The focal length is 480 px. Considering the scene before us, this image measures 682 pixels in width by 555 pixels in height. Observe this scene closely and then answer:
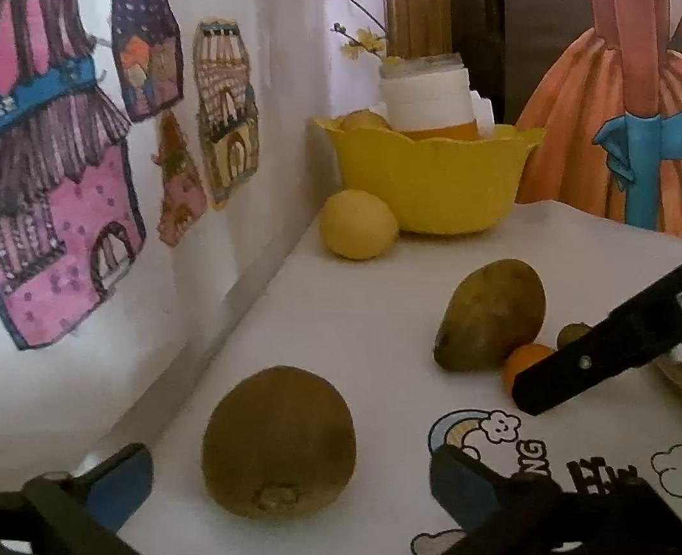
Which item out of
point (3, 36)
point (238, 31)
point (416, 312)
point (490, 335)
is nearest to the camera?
point (3, 36)

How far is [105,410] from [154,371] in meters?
0.033

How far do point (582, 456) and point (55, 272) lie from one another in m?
0.227

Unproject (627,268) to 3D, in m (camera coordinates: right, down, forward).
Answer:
(0.270, -0.016, 0.389)

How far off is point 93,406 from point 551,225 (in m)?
0.476

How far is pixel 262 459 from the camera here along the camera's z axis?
5.58 inches

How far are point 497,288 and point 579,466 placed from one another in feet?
0.329

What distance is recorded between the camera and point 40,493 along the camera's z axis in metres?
0.076

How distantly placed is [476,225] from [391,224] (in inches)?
3.67

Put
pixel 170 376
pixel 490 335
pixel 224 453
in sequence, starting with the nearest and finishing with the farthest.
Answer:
pixel 224 453, pixel 170 376, pixel 490 335

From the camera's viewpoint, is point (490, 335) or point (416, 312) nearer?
point (490, 335)

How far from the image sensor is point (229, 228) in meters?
0.259

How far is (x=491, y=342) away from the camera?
235mm

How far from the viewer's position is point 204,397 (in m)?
0.224

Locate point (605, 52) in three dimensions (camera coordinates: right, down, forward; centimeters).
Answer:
(44.0, -37.9, 63.3)

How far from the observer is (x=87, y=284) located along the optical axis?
0.473 ft

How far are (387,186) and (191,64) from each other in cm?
22.1

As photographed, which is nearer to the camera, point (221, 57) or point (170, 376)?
point (170, 376)

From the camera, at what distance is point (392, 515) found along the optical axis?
16.4cm

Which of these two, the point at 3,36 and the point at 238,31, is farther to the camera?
the point at 238,31

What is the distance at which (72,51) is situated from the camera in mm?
126

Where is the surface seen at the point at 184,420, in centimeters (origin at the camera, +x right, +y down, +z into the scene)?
(-7.3, 6.6, 20.8)

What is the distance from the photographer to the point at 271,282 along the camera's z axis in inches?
13.52
